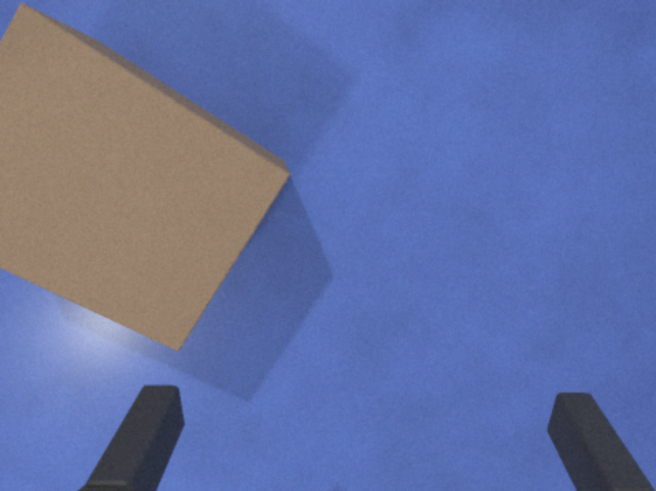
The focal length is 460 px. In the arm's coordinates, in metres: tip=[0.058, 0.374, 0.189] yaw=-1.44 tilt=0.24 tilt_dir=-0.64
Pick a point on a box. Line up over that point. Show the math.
Box: at (97, 181)
Where the gripper would land: (305, 234)
Error right in the image ≈ -0.093 m
Error up in the image ≈ 0.044 m
Image right, in the arm's axes = (cos(yaw), sin(yaw)) = (cos(-1.44), sin(-1.44)) = (0.130, -0.991)
Image up, in the arm's axes = (-sin(yaw), cos(yaw)) = (0.991, 0.130)
Move = error right × image right + error up × image up = -0.093 × (0.130, -0.991) + 0.044 × (0.991, 0.130) = (0.032, 0.098) m
New position = tip + move = (0.058, 0.374) + (0.032, 0.098) = (0.090, 0.472) m
Distance to move = √(0.032² + 0.098²) = 0.103 m
Lined up before the move (within 0.02 m)? 0.103 ≥ 0.02, so no
